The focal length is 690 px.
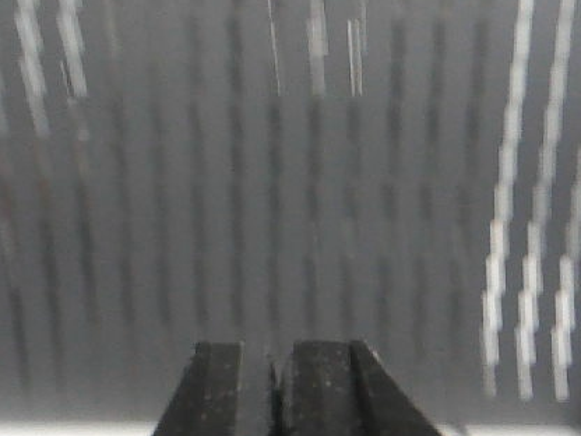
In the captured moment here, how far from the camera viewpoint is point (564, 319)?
0.31 metres

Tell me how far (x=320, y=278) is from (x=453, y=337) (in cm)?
6.5

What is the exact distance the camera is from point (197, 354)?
0.11 m

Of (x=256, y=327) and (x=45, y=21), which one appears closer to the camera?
(x=45, y=21)

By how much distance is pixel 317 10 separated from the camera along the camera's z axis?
273 mm

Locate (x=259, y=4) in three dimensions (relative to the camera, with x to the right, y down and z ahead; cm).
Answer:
(-1.3, -8.4, 27.2)

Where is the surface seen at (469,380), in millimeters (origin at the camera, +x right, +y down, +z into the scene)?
(81, 74, 316)

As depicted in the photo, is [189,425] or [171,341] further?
[171,341]

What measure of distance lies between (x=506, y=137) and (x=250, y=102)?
10.6 cm

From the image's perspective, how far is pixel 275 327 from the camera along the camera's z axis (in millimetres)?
310

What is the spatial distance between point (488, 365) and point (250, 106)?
157mm

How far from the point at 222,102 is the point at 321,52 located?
0.04 m

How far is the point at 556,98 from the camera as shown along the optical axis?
28.3 cm

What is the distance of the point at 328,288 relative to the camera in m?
0.30

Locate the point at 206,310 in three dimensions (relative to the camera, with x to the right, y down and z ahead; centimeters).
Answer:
(-3.8, 4.2, 30.8)

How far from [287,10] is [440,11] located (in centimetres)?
6.1

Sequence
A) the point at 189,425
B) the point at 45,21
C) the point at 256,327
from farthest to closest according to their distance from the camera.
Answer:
the point at 256,327 → the point at 45,21 → the point at 189,425

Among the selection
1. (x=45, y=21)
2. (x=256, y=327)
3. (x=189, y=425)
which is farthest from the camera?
(x=256, y=327)

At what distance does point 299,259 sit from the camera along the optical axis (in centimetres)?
30.1

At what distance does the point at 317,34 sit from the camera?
275 millimetres

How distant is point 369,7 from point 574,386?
0.19m

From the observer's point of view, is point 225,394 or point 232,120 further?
point 232,120

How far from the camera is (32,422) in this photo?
321 mm
